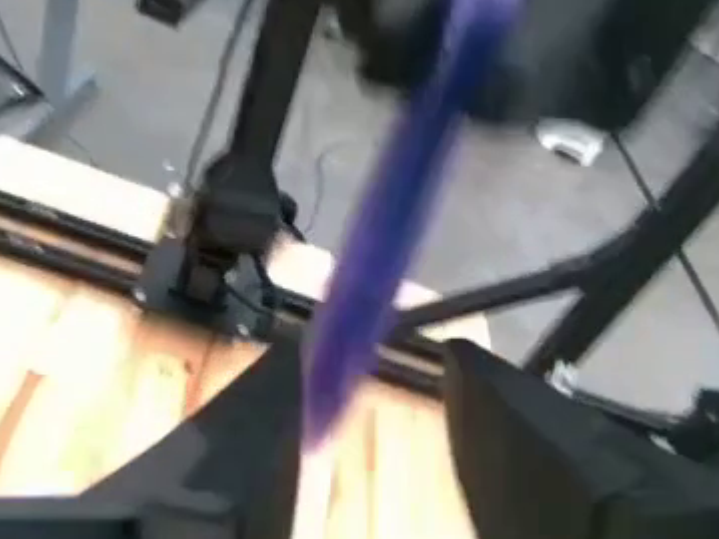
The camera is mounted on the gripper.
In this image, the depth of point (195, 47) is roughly 3.18 meters.
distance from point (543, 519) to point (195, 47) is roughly 3.42 meters
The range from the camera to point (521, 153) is 3.90 meters.
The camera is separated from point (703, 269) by 3.67 meters.
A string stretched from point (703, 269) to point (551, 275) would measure 3.50 meters.
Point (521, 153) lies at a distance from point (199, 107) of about 2.00 meters.
